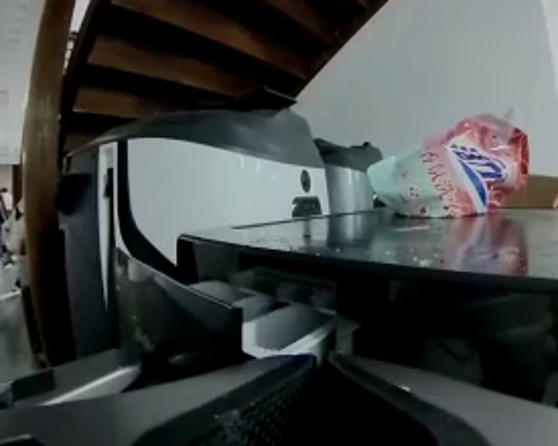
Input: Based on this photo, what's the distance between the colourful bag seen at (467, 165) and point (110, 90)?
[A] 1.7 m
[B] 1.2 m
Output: A
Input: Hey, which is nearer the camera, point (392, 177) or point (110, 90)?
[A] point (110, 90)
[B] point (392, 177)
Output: B
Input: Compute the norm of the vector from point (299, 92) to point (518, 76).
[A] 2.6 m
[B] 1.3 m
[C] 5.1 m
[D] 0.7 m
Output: B
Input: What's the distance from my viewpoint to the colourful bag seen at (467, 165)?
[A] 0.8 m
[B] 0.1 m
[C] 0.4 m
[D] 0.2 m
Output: C
